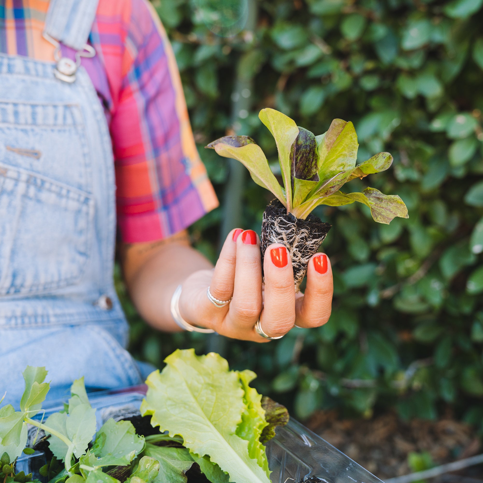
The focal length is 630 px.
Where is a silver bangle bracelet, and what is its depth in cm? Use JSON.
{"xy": [179, 316], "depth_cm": 51.7}
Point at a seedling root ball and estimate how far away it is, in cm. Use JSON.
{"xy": [293, 236], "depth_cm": 40.3}
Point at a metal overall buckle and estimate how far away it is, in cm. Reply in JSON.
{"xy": [66, 62], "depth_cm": 51.5}
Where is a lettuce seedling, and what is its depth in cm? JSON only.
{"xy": [309, 182], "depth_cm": 37.4}
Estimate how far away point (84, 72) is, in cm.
52.5
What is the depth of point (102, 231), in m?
0.560
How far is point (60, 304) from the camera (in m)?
0.522
